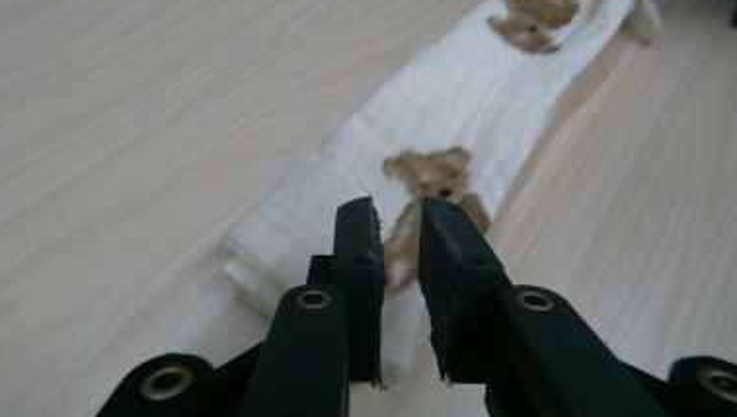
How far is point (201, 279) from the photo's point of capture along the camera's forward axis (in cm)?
15.6

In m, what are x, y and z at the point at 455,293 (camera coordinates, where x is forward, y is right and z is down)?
(0.078, 0.016, 0.015)

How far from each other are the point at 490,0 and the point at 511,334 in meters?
0.217

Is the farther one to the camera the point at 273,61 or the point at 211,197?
the point at 273,61

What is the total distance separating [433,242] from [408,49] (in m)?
0.172

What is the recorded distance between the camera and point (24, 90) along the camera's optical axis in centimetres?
19.4

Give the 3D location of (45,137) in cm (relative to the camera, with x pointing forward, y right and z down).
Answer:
(18.2, -14.2, -3.1)

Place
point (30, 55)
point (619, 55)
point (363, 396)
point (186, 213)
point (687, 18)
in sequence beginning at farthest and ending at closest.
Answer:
point (687, 18)
point (619, 55)
point (30, 55)
point (186, 213)
point (363, 396)

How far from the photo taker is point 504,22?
0.743ft

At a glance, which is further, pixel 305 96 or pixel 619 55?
pixel 619 55

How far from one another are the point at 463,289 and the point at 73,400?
13.2cm

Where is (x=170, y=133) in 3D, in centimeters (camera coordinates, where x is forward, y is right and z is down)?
(19.0, -9.0, -3.4)

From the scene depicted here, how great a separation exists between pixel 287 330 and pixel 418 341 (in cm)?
9.0

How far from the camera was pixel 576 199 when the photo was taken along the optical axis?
0.633 ft

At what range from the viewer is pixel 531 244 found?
17.9 centimetres

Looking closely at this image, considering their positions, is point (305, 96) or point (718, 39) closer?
point (305, 96)

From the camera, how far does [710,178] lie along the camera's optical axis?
20.9 centimetres

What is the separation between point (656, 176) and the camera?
20.5cm

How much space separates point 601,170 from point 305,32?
0.171 metres

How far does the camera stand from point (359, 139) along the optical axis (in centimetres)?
17.9

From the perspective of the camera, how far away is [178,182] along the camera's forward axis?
177 mm

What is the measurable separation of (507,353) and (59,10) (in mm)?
280

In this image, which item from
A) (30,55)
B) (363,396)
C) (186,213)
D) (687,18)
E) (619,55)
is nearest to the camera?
(363,396)
